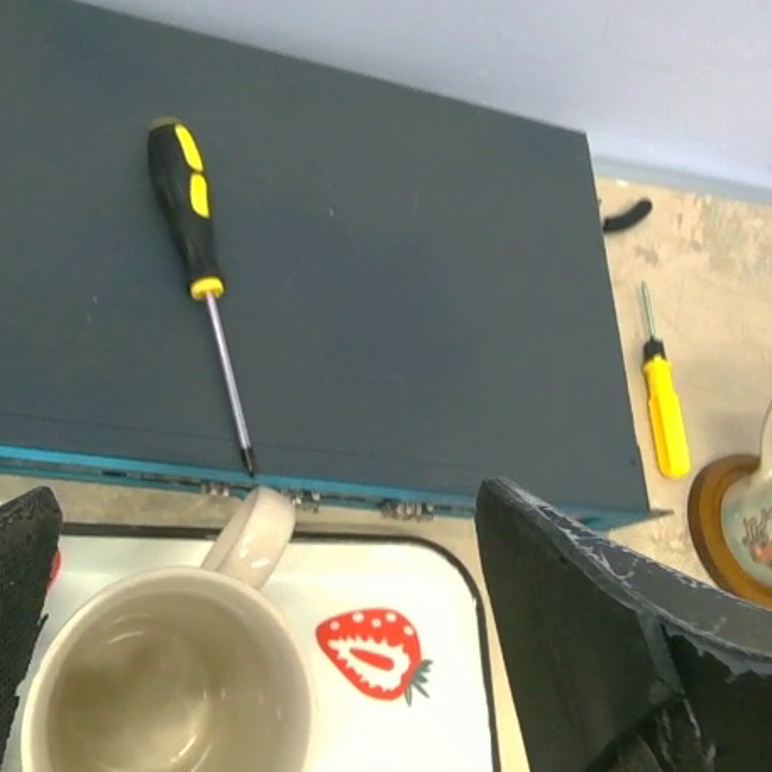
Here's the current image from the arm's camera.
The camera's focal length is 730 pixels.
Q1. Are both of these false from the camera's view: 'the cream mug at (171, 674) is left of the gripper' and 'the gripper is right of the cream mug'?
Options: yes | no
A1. no

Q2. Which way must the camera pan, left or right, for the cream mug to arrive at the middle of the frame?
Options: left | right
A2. left

